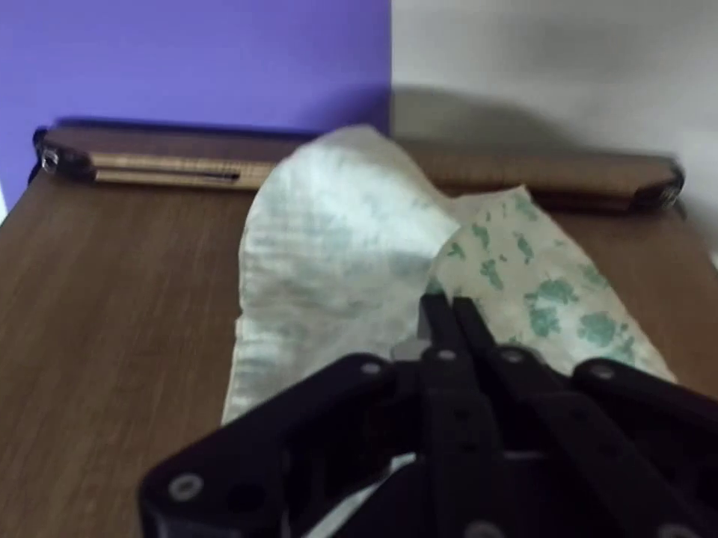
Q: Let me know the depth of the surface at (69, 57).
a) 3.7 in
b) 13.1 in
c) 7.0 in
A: b
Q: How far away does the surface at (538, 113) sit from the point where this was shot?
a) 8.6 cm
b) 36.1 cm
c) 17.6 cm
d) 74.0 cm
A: b
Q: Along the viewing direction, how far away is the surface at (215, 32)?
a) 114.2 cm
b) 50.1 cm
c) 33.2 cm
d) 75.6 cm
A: c
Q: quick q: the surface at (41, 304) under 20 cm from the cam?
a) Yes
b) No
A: b
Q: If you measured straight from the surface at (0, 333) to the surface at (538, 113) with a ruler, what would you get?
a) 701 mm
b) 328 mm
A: b
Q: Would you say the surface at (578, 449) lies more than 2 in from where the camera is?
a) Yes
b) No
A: a
